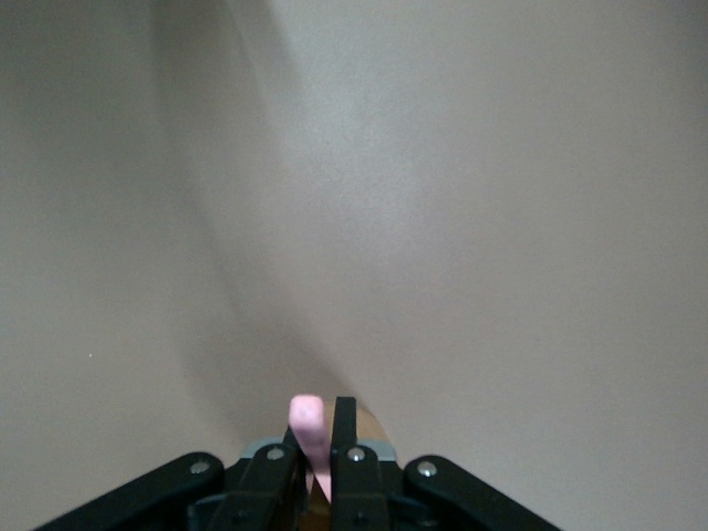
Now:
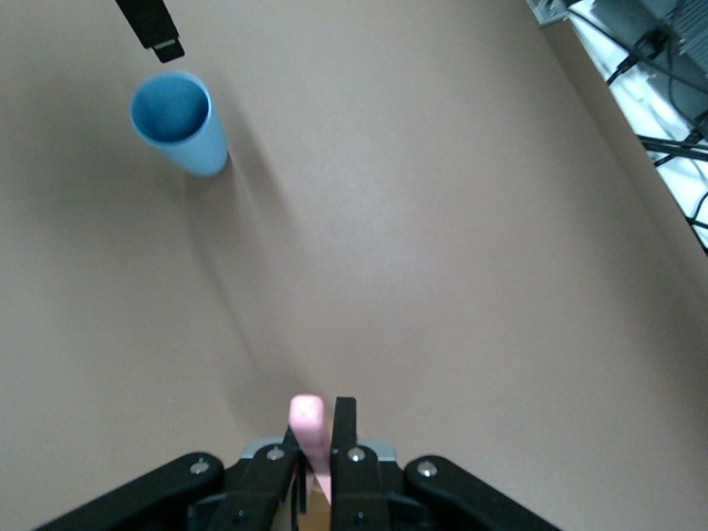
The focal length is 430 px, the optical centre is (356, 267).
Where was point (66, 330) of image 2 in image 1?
out of view
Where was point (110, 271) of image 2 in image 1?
[6, 155]
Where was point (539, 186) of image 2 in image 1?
[673, 82]
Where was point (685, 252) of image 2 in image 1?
out of view
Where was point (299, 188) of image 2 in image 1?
[314, 53]
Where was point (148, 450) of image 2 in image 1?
[52, 439]
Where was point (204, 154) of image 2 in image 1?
out of view
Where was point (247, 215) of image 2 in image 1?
[231, 86]
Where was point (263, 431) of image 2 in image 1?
[237, 420]
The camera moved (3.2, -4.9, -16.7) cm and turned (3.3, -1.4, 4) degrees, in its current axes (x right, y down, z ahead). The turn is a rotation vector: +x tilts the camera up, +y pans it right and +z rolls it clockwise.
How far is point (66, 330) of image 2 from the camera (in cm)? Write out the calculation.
In image 1: out of view, so can't triangulate
Depth ≈ 46.2 cm
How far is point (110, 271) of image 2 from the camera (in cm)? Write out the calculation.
In image 1: (6, 155)
Lens distortion: small
With the camera's turn undone = (6, 155) rotated by (-3.3, 1.4, -4) degrees = (21, 206)
Parallax in x = 21 - 110 = -89 px
Pixels from centre = 21 - 356 = -335 px
Depth = (focal length · move right - pixels from centre · move ahead) / parallax = (430 · 3.2 - (-335) · (-16.7)) / (-89) = (1376 - 5594.5) / (-89) = -4218.5 / (-89) = 47.4 cm
